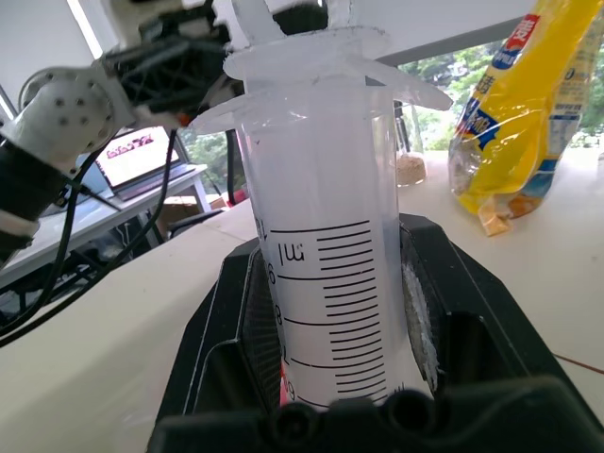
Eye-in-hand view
point (546, 427) compared to point (480, 92), nearer: Point (546, 427).
distance from camera to point (234, 105): 7.5 cm.
camera depth of point (347, 352): 8.2 cm.
